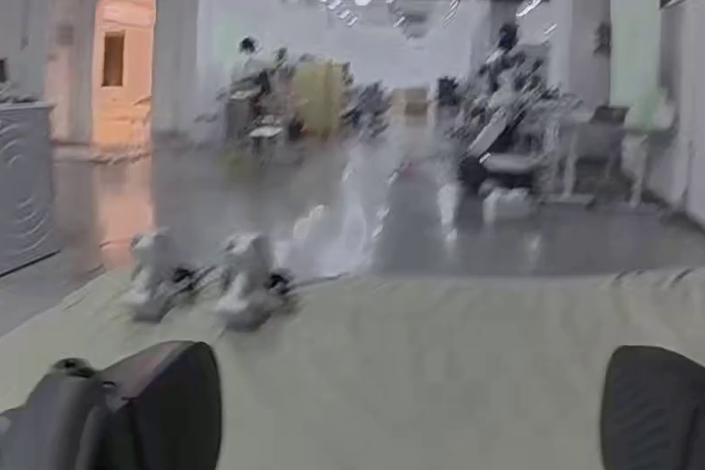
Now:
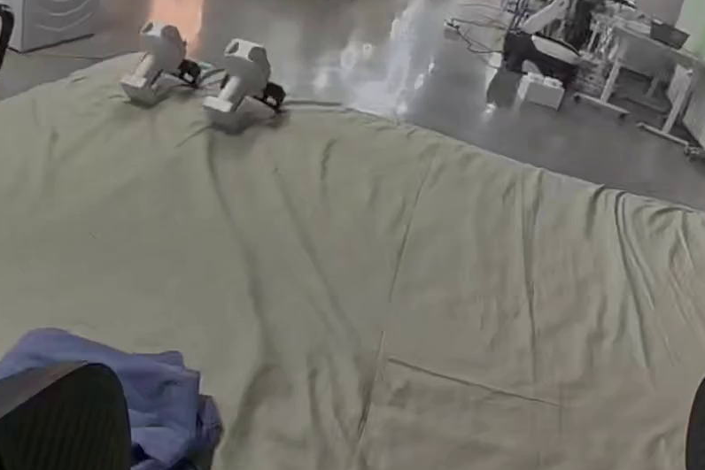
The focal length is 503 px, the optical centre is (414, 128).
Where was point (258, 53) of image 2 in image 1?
[256, 244]
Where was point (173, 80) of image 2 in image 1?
[171, 287]
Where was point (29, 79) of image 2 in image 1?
[15, 310]
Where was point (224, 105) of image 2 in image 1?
[237, 304]
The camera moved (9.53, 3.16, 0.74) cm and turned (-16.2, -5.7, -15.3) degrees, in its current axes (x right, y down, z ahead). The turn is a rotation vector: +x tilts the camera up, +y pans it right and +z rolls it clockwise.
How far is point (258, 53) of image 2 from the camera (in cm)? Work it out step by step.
In image 1: (256, 244)
Lens distortion: too large to triangulate
Estimated depth ≈ 104.5 cm
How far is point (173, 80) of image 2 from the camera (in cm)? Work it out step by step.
In image 1: (171, 287)
Lens distortion: too large to triangulate
Estimated depth ≈ 114.6 cm
